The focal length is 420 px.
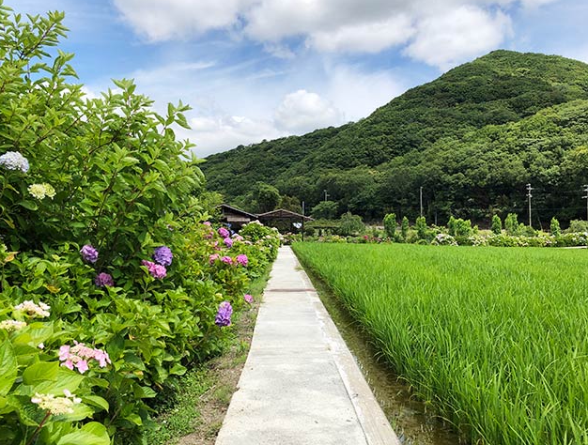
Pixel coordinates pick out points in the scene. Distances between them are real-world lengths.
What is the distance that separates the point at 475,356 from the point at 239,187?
49563 millimetres

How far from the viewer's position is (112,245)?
1.97 m

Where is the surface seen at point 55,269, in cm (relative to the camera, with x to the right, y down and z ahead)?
(-95, 19, 165)

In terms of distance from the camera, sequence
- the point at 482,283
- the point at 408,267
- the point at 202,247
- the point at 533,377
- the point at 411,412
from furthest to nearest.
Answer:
the point at 408,267, the point at 482,283, the point at 202,247, the point at 411,412, the point at 533,377

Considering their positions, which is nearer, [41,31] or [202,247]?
[41,31]

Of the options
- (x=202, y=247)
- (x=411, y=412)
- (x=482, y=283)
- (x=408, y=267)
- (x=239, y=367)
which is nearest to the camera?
(x=411, y=412)

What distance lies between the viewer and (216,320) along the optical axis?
8.71 feet

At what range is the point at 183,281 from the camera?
2.50m

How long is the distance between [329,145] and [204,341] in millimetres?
59624

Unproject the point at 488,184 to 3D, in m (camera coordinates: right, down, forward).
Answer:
(20.44, -4.01, 43.81)

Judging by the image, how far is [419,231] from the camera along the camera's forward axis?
26.3m

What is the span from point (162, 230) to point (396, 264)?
17.8 feet

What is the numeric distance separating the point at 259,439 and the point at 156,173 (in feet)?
4.01

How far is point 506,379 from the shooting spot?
1.97m

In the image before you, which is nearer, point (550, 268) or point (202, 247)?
point (202, 247)

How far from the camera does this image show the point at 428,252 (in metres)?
11.2

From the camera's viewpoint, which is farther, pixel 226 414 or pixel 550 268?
pixel 550 268

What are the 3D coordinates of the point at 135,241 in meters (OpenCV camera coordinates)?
(-0.77, 0.09, 2.00)

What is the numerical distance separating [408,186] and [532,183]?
40.6 feet

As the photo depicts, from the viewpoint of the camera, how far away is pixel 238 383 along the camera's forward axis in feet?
8.00

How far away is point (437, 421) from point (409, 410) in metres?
0.18

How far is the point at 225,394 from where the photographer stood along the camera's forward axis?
228 cm

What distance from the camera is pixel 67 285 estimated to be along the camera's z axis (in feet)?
5.57
